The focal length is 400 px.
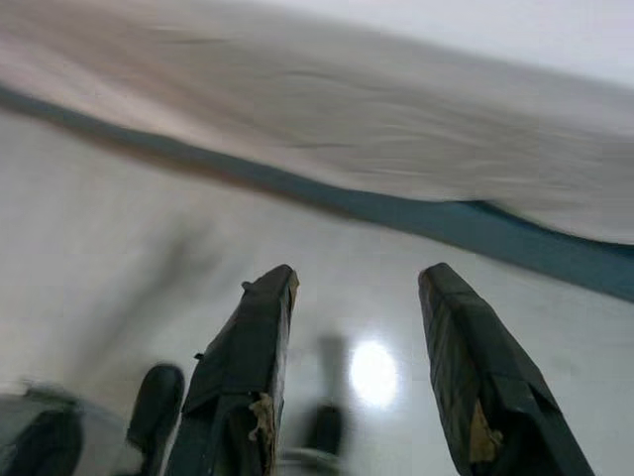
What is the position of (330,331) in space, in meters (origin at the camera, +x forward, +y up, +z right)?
(0.648, -0.163, 0.018)

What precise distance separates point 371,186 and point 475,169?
0.125m

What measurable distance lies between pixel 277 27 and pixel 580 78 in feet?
0.766

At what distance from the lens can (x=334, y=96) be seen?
36.6cm

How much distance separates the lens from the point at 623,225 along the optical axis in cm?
37.6

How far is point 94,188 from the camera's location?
86.3cm

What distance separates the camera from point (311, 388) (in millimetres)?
624

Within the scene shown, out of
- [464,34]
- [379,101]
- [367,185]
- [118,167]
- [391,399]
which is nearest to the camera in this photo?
[464,34]

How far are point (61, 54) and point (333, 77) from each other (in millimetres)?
357

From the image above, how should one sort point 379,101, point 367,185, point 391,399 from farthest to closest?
point 391,399, point 367,185, point 379,101

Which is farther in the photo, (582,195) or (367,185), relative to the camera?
(367,185)

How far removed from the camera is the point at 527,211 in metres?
0.405

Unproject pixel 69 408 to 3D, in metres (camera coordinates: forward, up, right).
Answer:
(0.299, -0.134, -0.189)

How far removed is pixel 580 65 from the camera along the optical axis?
10.97 inches

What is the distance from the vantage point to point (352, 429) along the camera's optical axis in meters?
0.606

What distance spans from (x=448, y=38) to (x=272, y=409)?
0.300 meters

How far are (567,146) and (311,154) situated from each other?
0.818 feet

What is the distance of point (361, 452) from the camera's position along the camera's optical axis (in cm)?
59.6

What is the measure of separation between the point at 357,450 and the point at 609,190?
0.485 metres

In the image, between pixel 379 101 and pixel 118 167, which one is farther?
pixel 118 167

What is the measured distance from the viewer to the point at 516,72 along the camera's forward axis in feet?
0.948

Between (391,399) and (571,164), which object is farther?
(391,399)

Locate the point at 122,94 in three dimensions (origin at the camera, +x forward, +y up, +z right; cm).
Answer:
(50.0, 17.2, -24.9)
